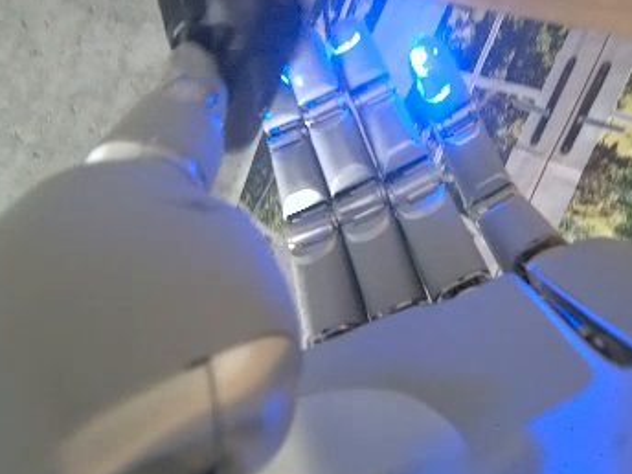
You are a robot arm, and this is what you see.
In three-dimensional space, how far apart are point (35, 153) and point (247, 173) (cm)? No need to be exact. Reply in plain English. About 39 cm, straight-line.
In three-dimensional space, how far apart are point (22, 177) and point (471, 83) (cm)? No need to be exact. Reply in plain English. About 79 cm, straight-line.
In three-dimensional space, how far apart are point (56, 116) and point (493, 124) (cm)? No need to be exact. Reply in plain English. About 75 cm, straight-line.
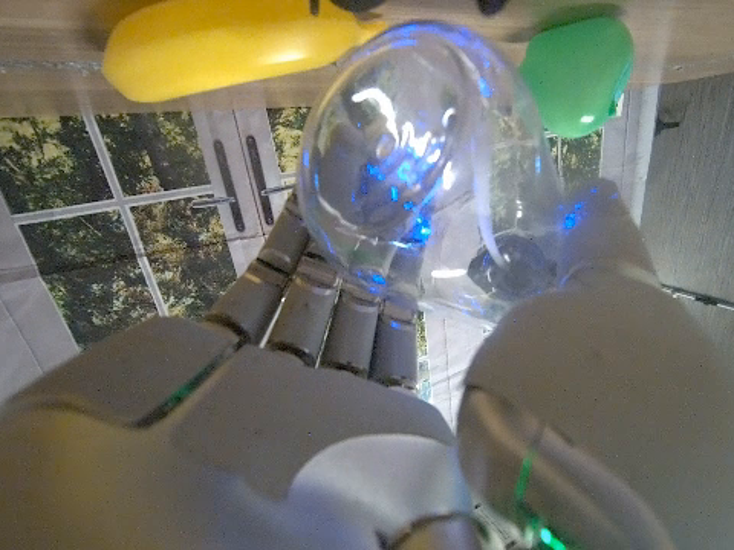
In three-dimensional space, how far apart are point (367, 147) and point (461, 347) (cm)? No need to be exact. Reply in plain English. About 74 cm, straight-line.
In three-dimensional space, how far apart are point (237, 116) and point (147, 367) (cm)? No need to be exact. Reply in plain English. About 53 cm, straight-line.
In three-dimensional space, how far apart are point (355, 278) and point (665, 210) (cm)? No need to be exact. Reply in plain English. About 213 cm, straight-line.
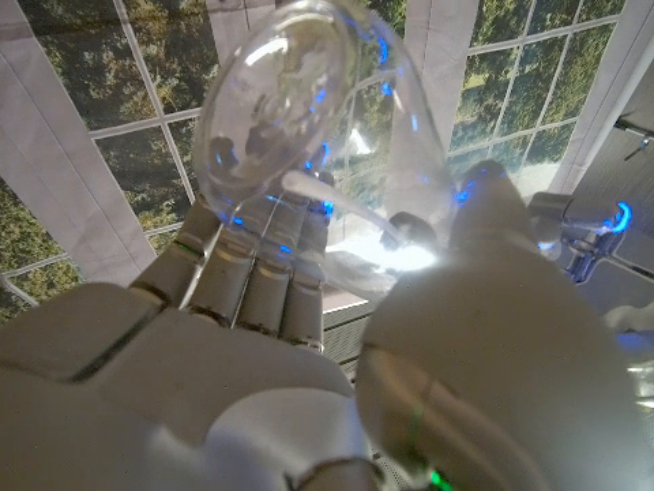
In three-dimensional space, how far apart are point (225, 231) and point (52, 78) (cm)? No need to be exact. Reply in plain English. About 51 cm, straight-line.
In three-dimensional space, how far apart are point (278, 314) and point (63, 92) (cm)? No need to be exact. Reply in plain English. About 54 cm, straight-line.
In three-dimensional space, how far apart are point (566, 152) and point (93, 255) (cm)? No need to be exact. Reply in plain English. About 123 cm, straight-line.
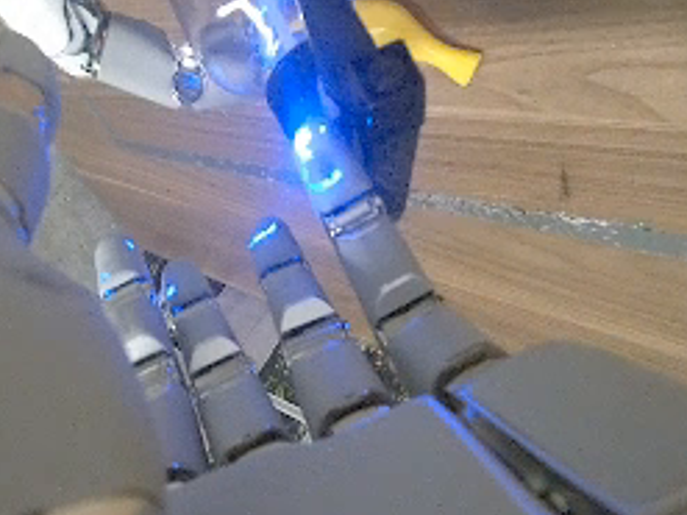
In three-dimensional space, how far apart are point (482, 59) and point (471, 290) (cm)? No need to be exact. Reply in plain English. About 21 cm, straight-line.
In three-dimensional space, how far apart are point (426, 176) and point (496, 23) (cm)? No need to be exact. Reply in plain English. About 13 cm, straight-line.
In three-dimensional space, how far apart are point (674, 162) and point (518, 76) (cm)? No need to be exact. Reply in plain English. About 8 cm, straight-line.
